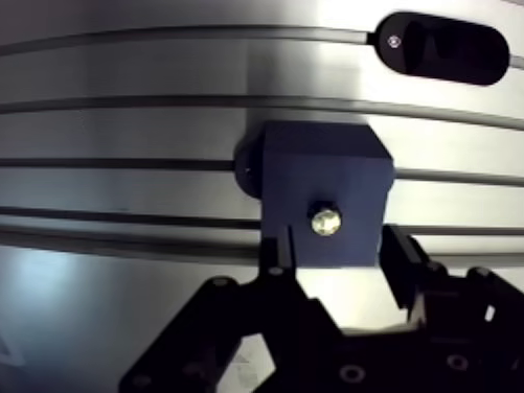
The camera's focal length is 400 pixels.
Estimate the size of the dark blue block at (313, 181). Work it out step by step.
True size ≈ 9.6 cm
Opposite edges: (310, 266), (316, 122)
Size in the image = √((316 − 310)² + (266 − 122)²) = 144 px
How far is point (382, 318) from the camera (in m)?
0.355
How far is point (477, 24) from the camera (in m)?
0.234
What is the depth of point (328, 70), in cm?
26.5
